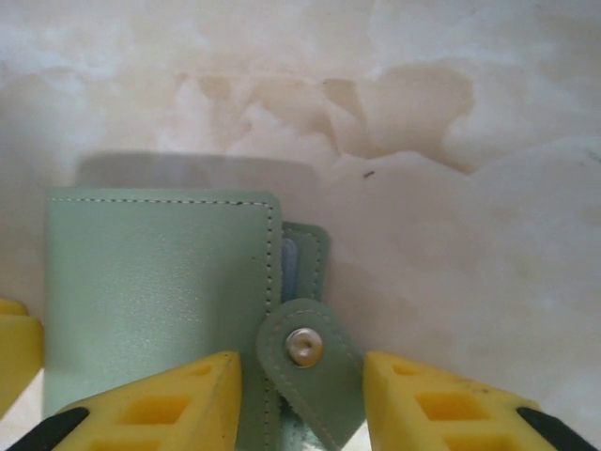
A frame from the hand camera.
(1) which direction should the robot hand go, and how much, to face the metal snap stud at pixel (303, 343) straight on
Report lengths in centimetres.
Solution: right 0.0 centimetres, up 0.9 centimetres
